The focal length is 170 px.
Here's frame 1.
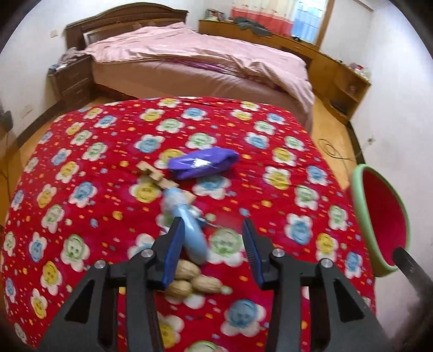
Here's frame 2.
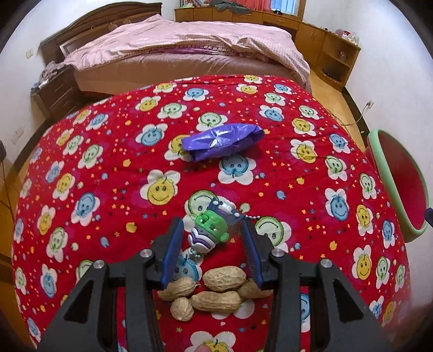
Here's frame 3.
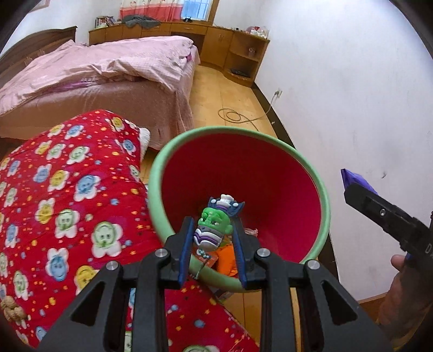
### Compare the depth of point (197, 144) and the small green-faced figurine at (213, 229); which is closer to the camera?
small green-faced figurine at (213, 229)

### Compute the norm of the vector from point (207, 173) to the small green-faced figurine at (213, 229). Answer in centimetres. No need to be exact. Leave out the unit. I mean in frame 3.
20

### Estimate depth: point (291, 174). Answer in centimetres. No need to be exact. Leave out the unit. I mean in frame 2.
15

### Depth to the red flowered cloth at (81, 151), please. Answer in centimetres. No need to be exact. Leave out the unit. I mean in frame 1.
19

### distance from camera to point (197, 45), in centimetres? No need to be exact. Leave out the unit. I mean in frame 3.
218

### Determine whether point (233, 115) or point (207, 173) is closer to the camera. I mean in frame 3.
point (207, 173)

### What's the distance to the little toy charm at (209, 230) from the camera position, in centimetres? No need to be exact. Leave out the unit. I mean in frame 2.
11

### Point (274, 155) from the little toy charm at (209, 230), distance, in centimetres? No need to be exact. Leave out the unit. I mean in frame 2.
11

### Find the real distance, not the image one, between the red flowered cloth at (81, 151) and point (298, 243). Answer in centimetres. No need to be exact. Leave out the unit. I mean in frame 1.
32

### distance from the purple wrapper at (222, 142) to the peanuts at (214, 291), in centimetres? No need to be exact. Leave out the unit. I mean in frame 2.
12

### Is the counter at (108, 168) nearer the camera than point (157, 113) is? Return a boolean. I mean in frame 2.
True

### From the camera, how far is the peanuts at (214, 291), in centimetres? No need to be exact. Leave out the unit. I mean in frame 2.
10

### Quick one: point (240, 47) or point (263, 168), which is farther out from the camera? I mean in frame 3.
point (240, 47)

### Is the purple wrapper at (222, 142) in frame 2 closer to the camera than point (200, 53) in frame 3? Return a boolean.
True

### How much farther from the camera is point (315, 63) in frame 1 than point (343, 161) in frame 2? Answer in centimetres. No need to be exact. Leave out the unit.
172

